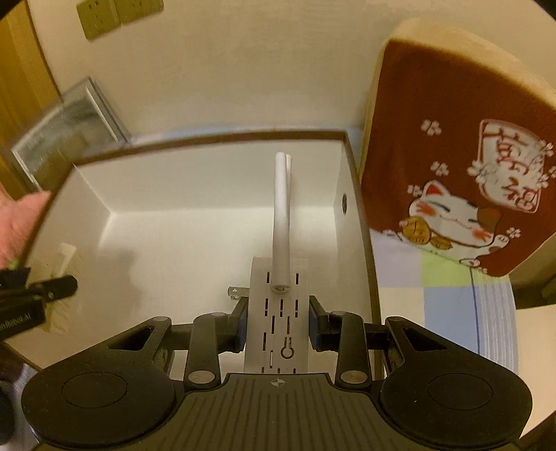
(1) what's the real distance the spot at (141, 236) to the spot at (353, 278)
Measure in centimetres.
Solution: Close to 27.3 cm.
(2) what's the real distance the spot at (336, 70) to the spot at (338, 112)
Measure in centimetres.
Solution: Close to 7.9 cm.
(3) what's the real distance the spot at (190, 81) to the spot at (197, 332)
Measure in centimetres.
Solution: Close to 42.7 cm.
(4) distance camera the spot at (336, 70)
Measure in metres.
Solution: It's 0.329 m away.
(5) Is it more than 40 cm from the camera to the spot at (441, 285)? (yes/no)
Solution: No
